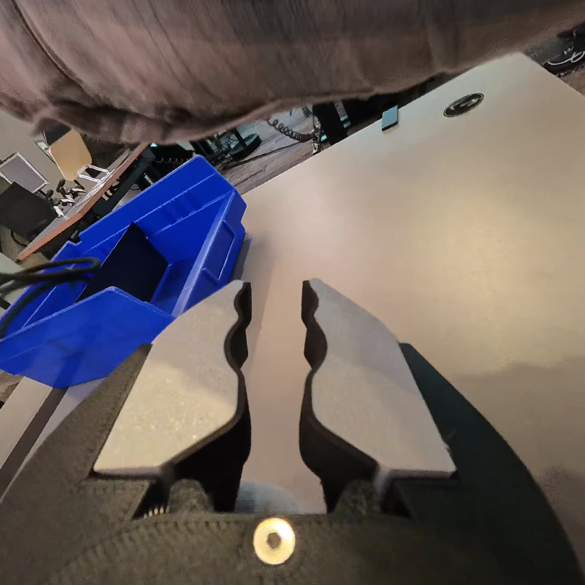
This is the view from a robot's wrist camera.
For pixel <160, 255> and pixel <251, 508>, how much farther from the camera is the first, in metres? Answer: 0.290 m.
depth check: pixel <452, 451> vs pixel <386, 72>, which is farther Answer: Pixel <386, 72>.
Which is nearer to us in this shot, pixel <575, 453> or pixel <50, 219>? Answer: Pixel <575, 453>.
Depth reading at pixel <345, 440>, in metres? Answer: 0.066 m.
